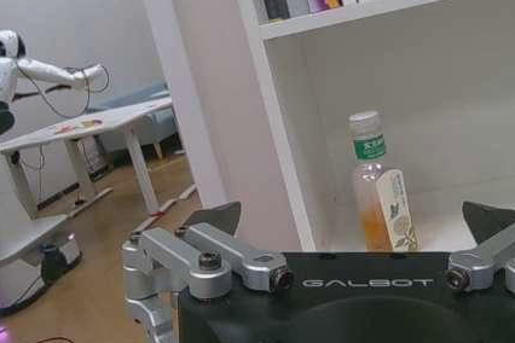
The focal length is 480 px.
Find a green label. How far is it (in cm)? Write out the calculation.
Pixel: (368, 149)
Edges: (355, 151), (384, 145)
Size in the image = sqrt((384 - 355)^2 + (151 - 145)^2) = 30 px
Real size: about 3.8 cm
Distance = focal length * real size / size in the image = 480 * 3.8 / 30 = 60.8 cm
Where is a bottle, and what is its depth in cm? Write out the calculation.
Pixel: (378, 182)
Edges: (353, 189), (403, 178)
Size in the image = sqrt((403 - 353)^2 + (189 - 178)^2) = 51 px
Real size: about 6.6 cm
Distance = focal length * real size / size in the image = 480 * 6.6 / 51 = 62.1 cm
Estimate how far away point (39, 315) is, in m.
2.191
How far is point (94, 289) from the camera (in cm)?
232.3
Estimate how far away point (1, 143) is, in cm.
320.9
